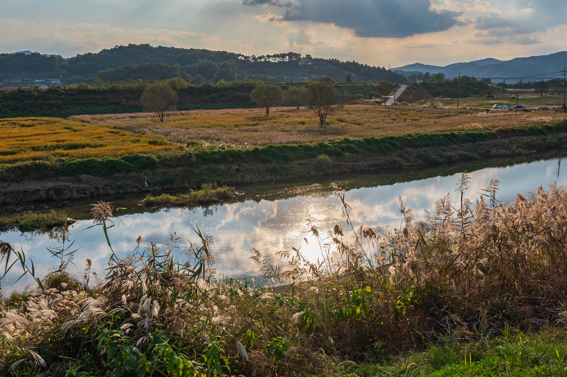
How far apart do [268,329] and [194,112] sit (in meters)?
72.3

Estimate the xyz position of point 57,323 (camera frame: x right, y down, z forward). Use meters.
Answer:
(-2.56, 1.53, 4.83)

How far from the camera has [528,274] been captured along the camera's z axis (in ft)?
19.3

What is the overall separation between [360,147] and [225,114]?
3785cm

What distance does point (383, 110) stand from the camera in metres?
73.5

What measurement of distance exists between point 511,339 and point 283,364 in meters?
2.73

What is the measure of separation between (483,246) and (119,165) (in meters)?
25.1

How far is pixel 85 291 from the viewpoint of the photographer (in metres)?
5.81

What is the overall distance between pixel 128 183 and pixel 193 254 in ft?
70.8

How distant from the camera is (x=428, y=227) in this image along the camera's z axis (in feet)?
22.4

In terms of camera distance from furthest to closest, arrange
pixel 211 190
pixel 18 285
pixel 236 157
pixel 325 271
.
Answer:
pixel 236 157 → pixel 211 190 → pixel 18 285 → pixel 325 271

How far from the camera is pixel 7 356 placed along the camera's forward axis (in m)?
4.61

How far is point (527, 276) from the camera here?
5836 mm

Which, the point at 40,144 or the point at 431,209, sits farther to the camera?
the point at 40,144

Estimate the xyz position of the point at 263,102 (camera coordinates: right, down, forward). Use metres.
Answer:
(-3.39, -15.16, 72.12)

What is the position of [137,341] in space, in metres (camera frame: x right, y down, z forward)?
(-1.49, 1.56, 4.32)

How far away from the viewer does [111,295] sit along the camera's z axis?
198 inches

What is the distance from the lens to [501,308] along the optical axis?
222 inches

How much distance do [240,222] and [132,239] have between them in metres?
4.59

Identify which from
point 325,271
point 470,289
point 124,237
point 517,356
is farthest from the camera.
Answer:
point 124,237

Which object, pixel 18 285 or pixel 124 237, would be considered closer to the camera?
pixel 18 285

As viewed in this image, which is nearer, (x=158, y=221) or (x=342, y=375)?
(x=342, y=375)

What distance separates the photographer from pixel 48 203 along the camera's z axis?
23281mm
